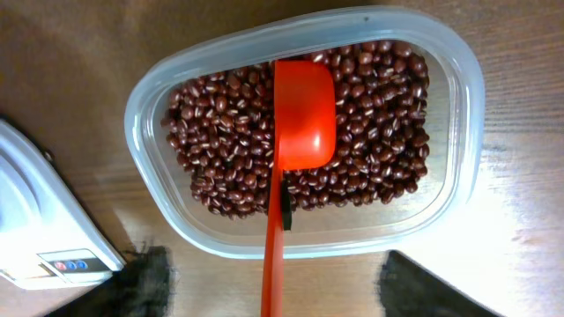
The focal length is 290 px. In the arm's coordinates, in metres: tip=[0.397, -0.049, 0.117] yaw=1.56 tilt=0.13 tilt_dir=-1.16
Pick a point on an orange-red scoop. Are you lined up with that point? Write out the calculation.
Orange-red scoop: at (304, 92)
Going straight down, the gripper lands at: (293, 173)
Error right in the picture ≈ 0.004 m
Error up in the picture ≈ 0.041 m
Picture right, in the arm's axes = (cos(yaw), sin(yaw)) = (cos(1.56), sin(1.56)) = (0.011, 1.000)
Picture up, in the arm's axes = (-sin(yaw), cos(yaw)) = (-1.000, 0.011)
Move = error right × picture right + error up × picture up = 0.004 × (0.011, 1.000) + 0.041 × (-1.000, 0.011) = (-0.041, 0.004) m
New position = tip + move = (0.397, -0.049) + (-0.041, 0.004) = (0.356, -0.045) m
Length of the move = √((-0.041)² + 0.004²) = 0.041 m
Lined up (within 0.02 m)? 0.041 ≥ 0.02, so no
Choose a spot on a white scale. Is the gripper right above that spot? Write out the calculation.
White scale: at (57, 254)
Going straight down, the gripper lands at: (293, 173)
Error right in the picture ≈ -0.237 m
Error up in the picture ≈ -0.142 m
Picture right, in the arm's axes = (cos(yaw), sin(yaw)) = (cos(1.56), sin(1.56)) = (0.011, 1.000)
Picture up, in the arm's axes = (-sin(yaw), cos(yaw)) = (-1.000, 0.011)
Move = error right × picture right + error up × picture up = -0.237 × (0.011, 1.000) + (-0.142) × (-1.000, 0.011) = (0.139, -0.239) m
New position = tip + move = (0.397, -0.049) + (0.139, -0.239) = (0.536, -0.288) m
Length of the move = √(0.139² + (-0.239)²) = 0.276 m
Lined up (within 0.02 m)? 0.276 ≥ 0.02, so no
